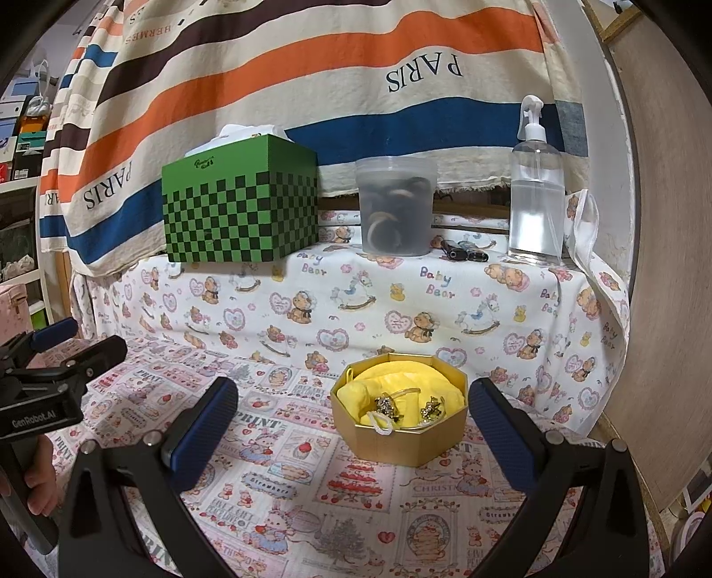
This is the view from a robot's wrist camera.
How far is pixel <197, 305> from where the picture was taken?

About 33.2 cm from the camera.

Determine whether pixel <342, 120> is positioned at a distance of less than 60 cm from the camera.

yes

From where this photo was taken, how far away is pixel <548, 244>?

It's 25.5 cm away.

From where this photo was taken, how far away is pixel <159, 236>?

Approximately 34.8 cm.

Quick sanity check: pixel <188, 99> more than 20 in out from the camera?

no

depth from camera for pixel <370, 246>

29.0 cm or so.

